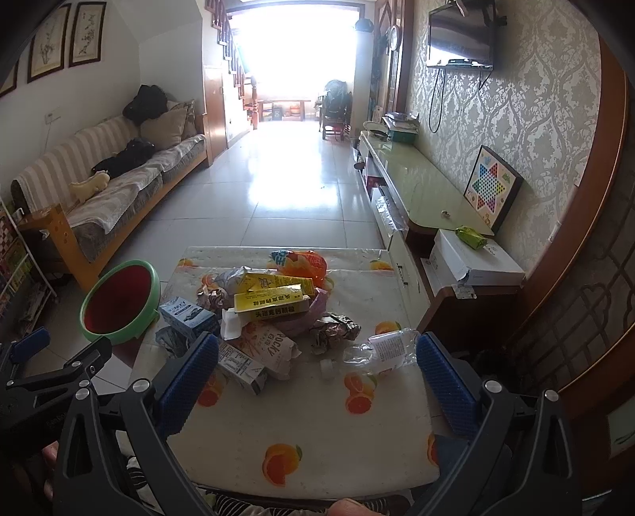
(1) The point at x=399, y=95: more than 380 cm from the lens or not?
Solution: No.
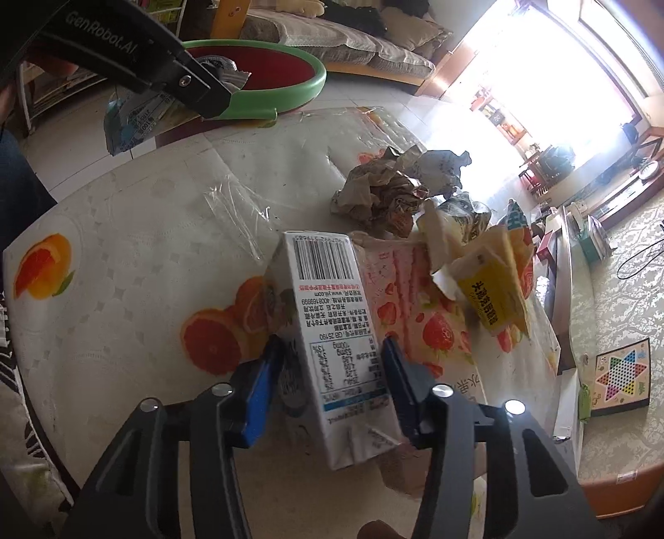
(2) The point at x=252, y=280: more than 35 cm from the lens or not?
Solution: No.
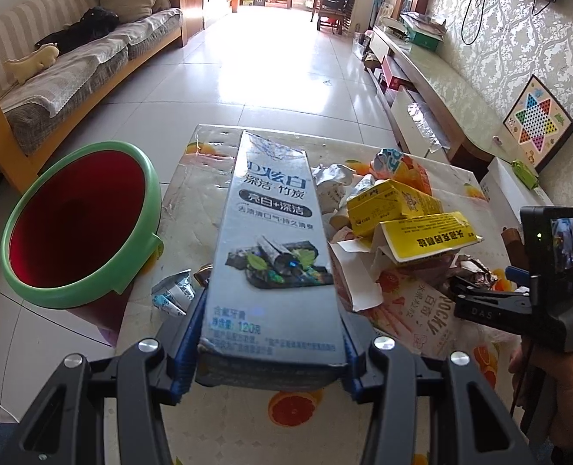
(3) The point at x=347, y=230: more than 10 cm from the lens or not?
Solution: Yes.
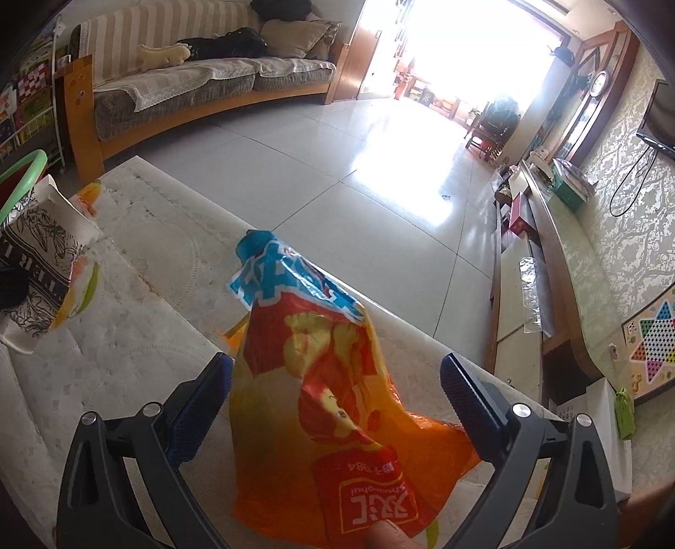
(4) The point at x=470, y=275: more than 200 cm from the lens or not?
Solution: No.
